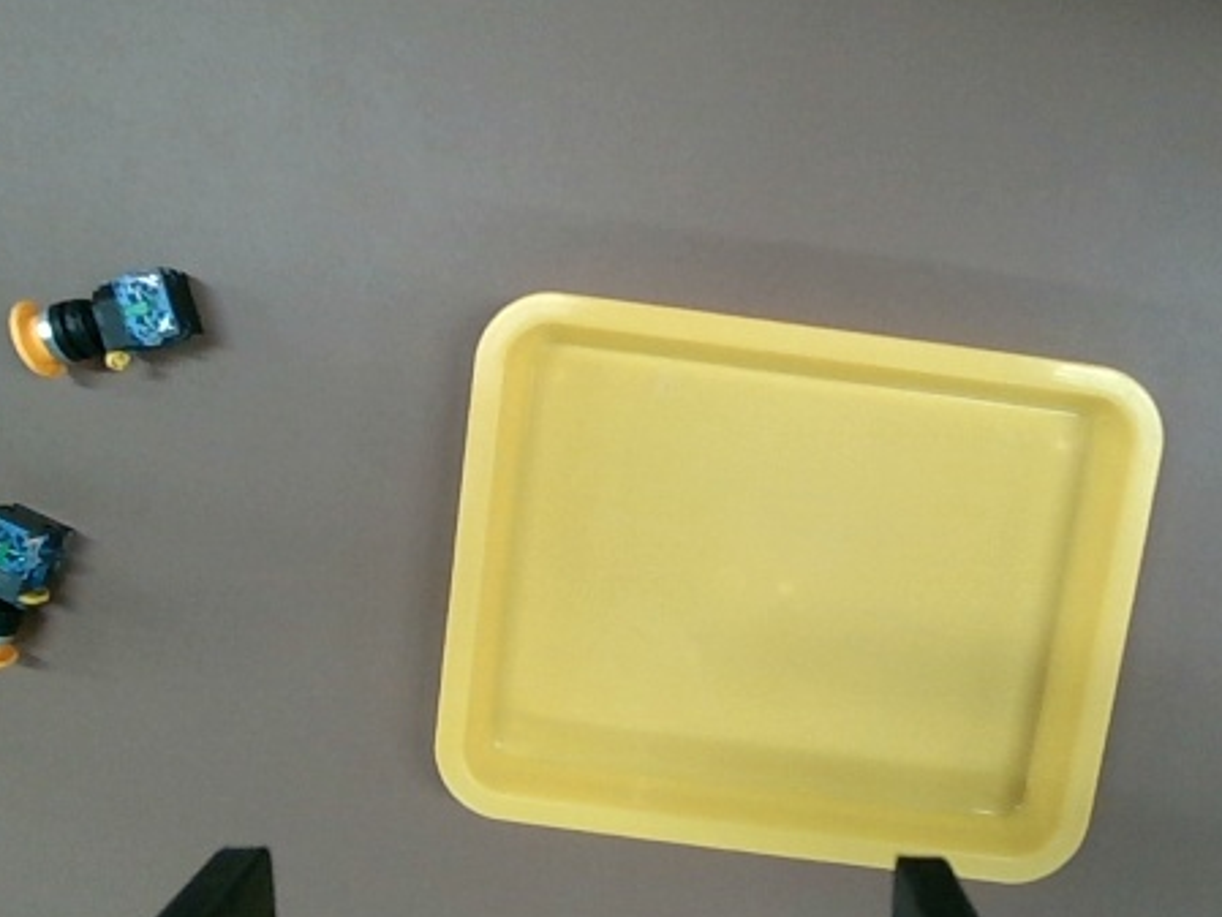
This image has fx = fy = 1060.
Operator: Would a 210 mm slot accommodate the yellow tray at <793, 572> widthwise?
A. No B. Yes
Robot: A
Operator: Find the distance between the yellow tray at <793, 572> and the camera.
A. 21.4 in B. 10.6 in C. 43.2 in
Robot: A
